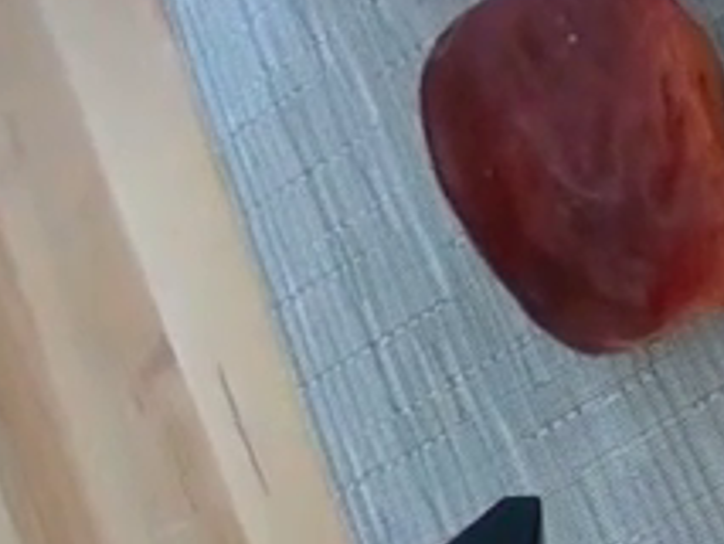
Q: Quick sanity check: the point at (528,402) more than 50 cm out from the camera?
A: no
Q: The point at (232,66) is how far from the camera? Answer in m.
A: Somewhere near 0.344 m.
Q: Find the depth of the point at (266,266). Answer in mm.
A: Maybe 319 mm.
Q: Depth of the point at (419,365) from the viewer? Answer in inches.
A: Around 11.1 in.
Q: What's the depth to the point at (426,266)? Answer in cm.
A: The depth is 28.8 cm.
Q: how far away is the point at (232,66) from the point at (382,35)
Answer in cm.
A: 5.2 cm
